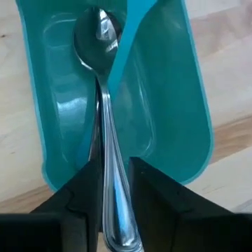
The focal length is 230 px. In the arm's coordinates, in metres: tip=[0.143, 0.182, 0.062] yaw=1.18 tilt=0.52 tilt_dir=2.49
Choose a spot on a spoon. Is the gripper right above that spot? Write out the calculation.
Spoon: at (106, 126)
Spot straight below the gripper: (112, 167)
Gap right in the picture: about -0.001 m
Gap up in the picture: about 0.024 m
Picture right, in the arm's axes = (cos(yaw), sin(yaw)) = (cos(1.18), sin(1.18)) = (0.381, 0.925)
Picture up, in the arm's axes = (-sin(yaw), cos(yaw)) = (-0.925, 0.381)
Move = gap right * picture right + gap up * picture up = -0.001 * (0.381, 0.925) + 0.024 * (-0.925, 0.381) = (-0.023, 0.008) m
Goal = tip + move = (0.143, 0.182) + (-0.023, 0.008) = (0.120, 0.190) m
Length of the move = sqrt((-0.023)^2 + 0.008^2) = 0.024 m
Lined up (within 0.02 m)? 0.024 >= 0.02, so no
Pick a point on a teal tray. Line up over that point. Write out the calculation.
Teal tray: at (190, 105)
Spot straight below the gripper: (112, 167)
Gap right in the picture: about 0.055 m
Gap up in the picture: about 0.039 m
Picture right, in the arm's axes = (cos(yaw), sin(yaw)) = (cos(1.18), sin(1.18)) = (0.381, 0.925)
Picture up, in the arm's axes = (-sin(yaw), cos(yaw)) = (-0.925, 0.381)
Move = gap right * picture right + gap up * picture up = 0.055 * (0.381, 0.925) + 0.039 * (-0.925, 0.381) = (-0.015, 0.066) m
Goal = tip + move = (0.143, 0.182) + (-0.015, 0.066) = (0.128, 0.248) m
Length of the move = sqrt((-0.015)^2 + 0.066^2) = 0.068 m
Lined up before moving (within 0.02 m)? 0.068 >= 0.02, so no
